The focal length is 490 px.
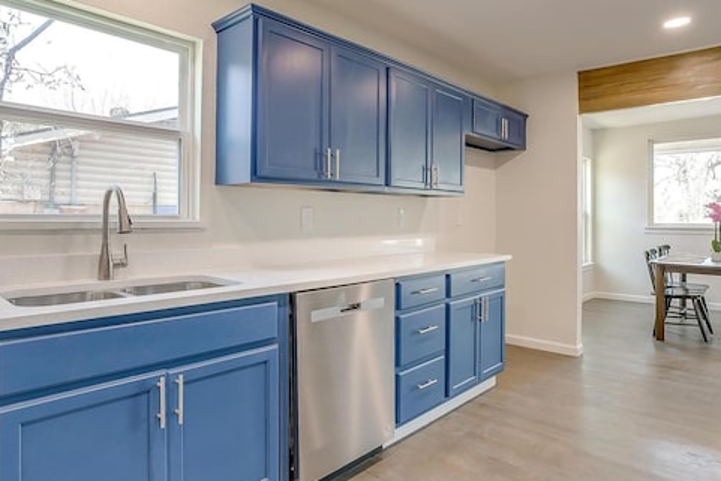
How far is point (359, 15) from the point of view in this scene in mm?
3173

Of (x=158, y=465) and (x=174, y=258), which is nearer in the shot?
(x=158, y=465)

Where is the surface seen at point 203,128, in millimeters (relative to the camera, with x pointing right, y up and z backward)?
(-792, 567, -2424)

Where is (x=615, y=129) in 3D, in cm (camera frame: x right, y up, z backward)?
(360, 158, -702)

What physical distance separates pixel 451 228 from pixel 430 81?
141 cm

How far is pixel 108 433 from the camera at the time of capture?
1525 millimetres

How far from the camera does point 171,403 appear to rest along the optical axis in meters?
1.66

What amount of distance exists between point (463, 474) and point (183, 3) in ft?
8.70

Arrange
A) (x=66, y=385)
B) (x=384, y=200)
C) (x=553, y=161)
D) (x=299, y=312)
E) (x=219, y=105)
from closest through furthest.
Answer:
(x=66, y=385) < (x=299, y=312) < (x=219, y=105) < (x=384, y=200) < (x=553, y=161)

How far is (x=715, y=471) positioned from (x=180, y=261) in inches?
108

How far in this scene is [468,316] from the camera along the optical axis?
3199mm

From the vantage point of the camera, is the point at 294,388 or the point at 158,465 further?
the point at 294,388

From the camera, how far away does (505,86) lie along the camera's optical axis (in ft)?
15.6

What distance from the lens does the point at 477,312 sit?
3287mm

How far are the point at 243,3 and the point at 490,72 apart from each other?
2628 mm

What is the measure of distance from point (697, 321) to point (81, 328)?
5789 mm

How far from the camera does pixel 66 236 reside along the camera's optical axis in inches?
77.9

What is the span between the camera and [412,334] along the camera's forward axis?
272 cm

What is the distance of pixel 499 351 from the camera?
3.59m

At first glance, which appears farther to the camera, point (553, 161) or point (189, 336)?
point (553, 161)

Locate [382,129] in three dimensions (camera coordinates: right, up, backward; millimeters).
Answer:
(134, 674, -2955)

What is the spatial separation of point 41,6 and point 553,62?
3706 millimetres

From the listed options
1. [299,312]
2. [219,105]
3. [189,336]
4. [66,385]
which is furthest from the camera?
[219,105]
